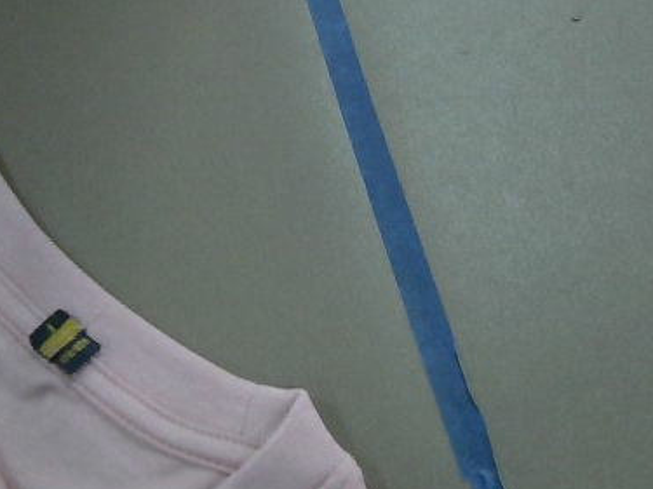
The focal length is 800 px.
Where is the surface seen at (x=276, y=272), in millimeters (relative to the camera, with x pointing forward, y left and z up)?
(218, 14, -8)

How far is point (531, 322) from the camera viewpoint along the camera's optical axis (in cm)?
21.0

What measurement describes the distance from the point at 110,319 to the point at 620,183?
0.14 metres

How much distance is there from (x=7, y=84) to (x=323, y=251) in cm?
11.3

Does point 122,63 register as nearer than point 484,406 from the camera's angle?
No

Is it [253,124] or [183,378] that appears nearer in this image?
[183,378]

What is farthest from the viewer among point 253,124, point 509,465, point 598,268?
point 253,124

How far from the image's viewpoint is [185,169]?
23.3 cm

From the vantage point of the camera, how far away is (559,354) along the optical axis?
8.11 inches

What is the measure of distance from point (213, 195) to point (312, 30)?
2.53 inches

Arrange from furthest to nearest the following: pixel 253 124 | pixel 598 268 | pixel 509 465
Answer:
pixel 253 124, pixel 598 268, pixel 509 465

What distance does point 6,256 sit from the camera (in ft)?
0.73

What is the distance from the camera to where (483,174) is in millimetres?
228

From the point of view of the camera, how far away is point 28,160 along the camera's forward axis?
23.6 cm

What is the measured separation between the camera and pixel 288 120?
0.783 feet

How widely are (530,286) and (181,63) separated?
0.408 feet

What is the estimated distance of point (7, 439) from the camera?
201 mm

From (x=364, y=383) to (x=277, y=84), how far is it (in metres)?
0.10

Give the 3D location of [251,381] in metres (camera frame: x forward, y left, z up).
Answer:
(0.206, 0.019, -0.035)

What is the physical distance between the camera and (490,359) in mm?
206

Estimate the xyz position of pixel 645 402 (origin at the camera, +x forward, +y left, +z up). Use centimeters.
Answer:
(20.0, -7.9, -3.9)

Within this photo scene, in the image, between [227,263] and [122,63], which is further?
[122,63]

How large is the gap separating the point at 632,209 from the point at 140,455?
14.6 centimetres
